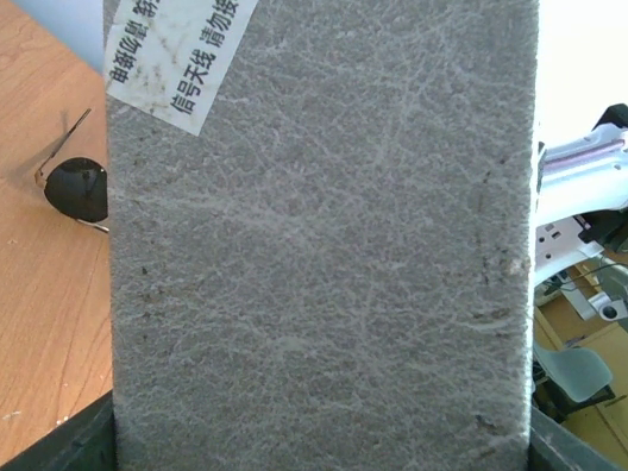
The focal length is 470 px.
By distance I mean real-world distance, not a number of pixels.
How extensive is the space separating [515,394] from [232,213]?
0.047m

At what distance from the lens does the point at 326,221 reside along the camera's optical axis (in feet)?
0.214

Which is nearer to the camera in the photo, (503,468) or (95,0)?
(503,468)

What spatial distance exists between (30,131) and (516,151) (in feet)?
1.611

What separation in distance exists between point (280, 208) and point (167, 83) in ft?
0.082

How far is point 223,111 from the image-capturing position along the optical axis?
0.067 m

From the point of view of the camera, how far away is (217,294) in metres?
0.068

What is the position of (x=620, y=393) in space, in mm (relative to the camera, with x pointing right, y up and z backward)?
(1967, -1013, -2997)

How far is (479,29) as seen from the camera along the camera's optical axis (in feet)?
0.204

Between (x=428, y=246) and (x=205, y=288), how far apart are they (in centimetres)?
3.3

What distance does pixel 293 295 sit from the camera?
67mm

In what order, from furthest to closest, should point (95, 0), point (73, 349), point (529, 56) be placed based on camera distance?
point (95, 0) > point (73, 349) > point (529, 56)

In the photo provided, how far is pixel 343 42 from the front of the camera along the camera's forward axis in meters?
0.064

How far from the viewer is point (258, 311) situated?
2.67 inches

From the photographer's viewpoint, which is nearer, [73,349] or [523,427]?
[523,427]

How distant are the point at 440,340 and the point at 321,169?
29 millimetres

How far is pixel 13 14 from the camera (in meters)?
0.544

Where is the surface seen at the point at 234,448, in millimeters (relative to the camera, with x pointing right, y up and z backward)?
(-12, -33, -70)

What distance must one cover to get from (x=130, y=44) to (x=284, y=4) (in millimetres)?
24

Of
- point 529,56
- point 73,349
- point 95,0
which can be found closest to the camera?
point 529,56

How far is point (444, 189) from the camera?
2.48 inches

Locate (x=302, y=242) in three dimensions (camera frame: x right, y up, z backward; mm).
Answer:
(-2, -1, -66)

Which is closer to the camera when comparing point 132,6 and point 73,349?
point 132,6
